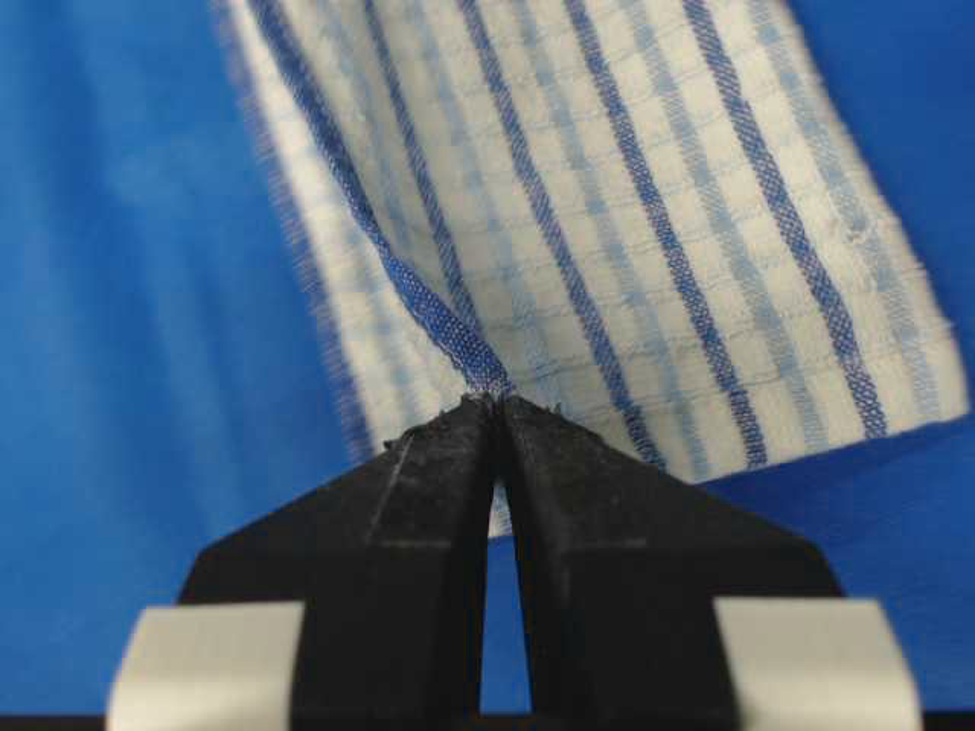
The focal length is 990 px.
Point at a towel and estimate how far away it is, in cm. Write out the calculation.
Pixel: (657, 229)
Edge pixels: (310, 240), (907, 240)
Size in pixels = 907 − 310 = 597 px
Physical size ≈ 14.3 cm
Distance = focal length × physical size / size in pixels = 990 × 14.3 / 597 = 23.7 cm
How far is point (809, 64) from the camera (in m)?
0.238
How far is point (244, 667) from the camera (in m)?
0.076
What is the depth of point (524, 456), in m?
0.120
